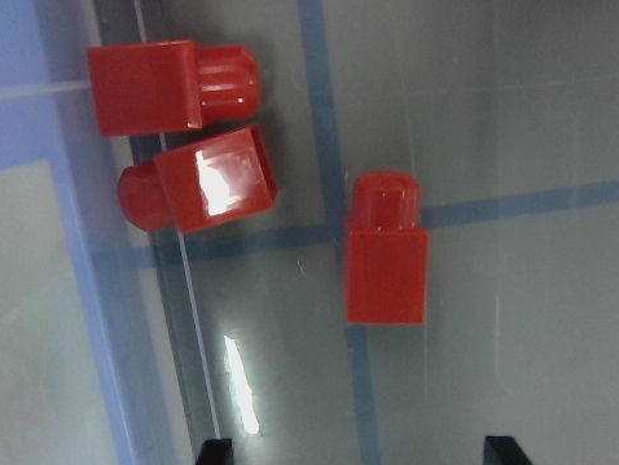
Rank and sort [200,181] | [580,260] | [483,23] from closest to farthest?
[200,181]
[483,23]
[580,260]

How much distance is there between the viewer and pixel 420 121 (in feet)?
0.837

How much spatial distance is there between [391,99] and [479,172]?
0.050 metres

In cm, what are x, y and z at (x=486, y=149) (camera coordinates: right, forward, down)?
(7.6, 25.9, -3.6)

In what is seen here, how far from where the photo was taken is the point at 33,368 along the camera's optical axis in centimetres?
16.4

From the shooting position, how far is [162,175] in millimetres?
219

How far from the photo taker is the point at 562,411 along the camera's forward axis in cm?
29.1

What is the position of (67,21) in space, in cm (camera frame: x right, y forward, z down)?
(-8.8, 22.1, -7.7)

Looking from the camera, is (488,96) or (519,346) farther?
(519,346)

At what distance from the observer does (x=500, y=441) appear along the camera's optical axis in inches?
5.78

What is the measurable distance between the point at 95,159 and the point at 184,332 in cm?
9.1

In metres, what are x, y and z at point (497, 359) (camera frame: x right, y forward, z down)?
(0.089, 0.283, 0.060)

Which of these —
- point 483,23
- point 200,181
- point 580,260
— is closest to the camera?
point 200,181

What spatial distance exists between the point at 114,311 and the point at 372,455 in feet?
0.480

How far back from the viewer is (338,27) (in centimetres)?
24.5

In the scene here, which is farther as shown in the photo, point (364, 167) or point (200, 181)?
point (364, 167)

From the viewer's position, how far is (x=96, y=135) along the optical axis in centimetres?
22.8

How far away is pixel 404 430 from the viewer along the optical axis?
29.0 centimetres

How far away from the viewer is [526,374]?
0.936 feet

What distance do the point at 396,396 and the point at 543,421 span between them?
0.244ft

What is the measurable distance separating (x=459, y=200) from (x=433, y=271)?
0.034 meters

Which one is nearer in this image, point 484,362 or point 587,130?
point 587,130

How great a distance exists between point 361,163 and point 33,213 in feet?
0.441
